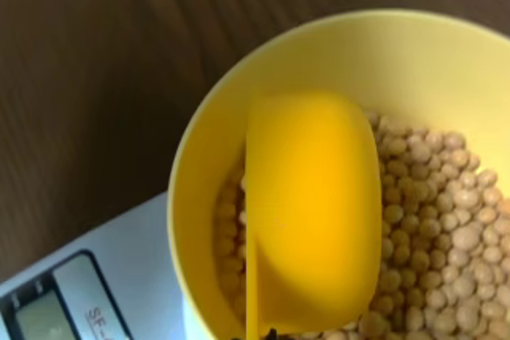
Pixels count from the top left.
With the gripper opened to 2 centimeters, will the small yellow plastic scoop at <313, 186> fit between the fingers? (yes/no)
no
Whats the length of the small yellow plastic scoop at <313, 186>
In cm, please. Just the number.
5.6
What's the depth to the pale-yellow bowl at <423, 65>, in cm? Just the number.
16.1
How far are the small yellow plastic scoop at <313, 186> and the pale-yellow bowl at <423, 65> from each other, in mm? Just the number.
72
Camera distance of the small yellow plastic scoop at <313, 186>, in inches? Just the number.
4.6
